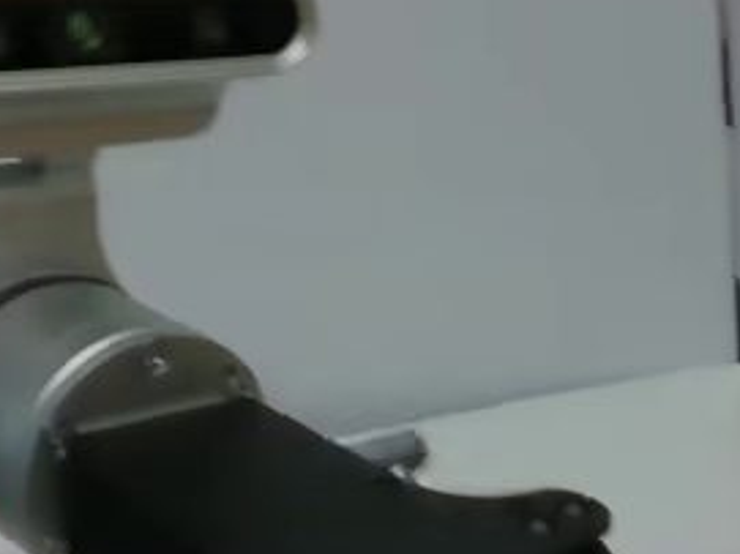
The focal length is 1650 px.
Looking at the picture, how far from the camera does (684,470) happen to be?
76.2 centimetres

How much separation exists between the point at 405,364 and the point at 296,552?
0.600m

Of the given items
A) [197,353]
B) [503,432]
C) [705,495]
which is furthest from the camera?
[503,432]

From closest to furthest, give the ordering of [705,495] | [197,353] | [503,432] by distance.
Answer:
[197,353] < [705,495] < [503,432]

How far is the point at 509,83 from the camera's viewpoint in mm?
867

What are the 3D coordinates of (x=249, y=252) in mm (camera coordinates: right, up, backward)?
(-62, 13, -855)

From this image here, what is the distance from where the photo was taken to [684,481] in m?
0.746

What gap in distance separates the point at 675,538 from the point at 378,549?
0.419m

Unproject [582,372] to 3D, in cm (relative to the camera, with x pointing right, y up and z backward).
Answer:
(11.8, -5.3, -90.9)

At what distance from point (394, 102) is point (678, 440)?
0.740 ft

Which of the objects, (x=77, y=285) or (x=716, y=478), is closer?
(x=77, y=285)

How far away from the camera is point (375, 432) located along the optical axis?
88.0cm

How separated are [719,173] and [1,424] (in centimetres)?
63.0

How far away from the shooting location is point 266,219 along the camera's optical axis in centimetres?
85.4

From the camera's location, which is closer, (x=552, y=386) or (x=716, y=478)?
(x=716, y=478)

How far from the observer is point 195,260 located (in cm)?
85.0

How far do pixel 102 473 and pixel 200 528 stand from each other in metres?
0.032

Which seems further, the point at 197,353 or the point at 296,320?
the point at 296,320

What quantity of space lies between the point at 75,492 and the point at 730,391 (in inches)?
23.65

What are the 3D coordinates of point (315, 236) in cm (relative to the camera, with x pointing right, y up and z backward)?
(-2.8, 2.1, -86.1)

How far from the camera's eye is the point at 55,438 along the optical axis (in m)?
0.331

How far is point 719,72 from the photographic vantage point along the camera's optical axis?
89.2 centimetres

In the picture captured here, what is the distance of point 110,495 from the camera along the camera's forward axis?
1.030 feet
